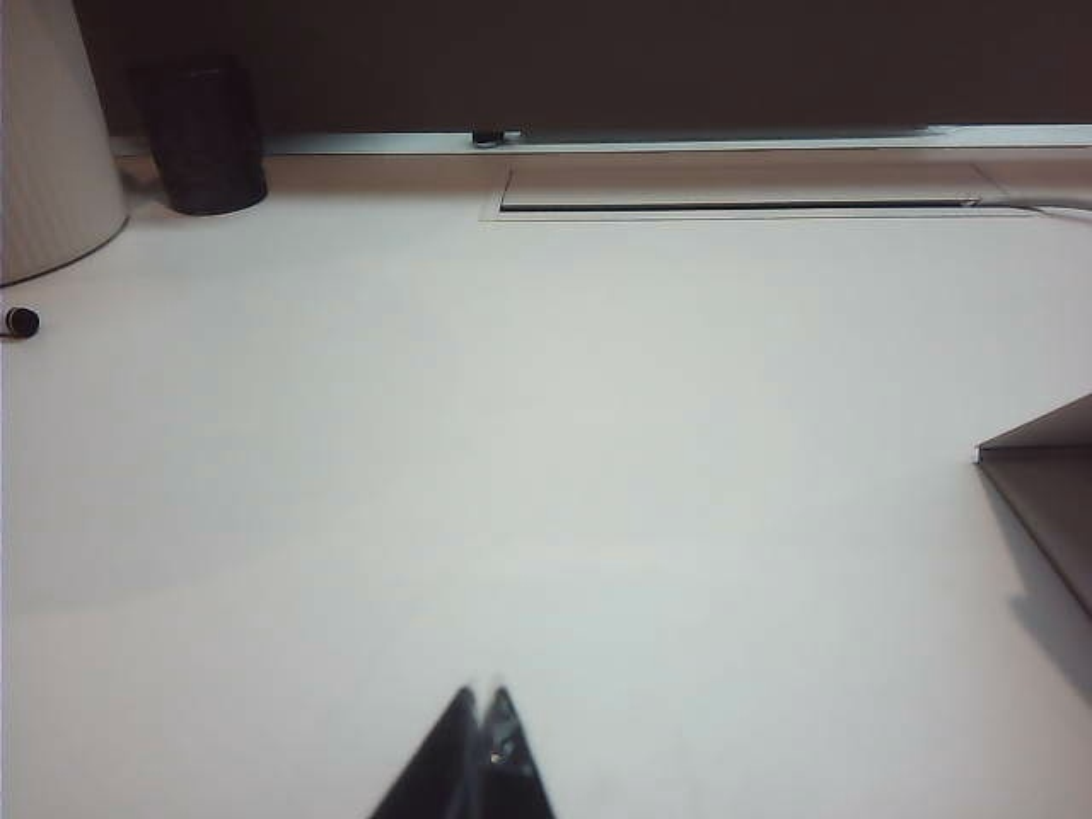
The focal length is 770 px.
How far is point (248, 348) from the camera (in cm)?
41.6
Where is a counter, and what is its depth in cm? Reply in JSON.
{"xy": [512, 444], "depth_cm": 34.0}
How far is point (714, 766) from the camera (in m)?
0.215
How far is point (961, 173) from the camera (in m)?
0.603
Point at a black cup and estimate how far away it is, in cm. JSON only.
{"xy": [207, 139], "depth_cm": 55.9}
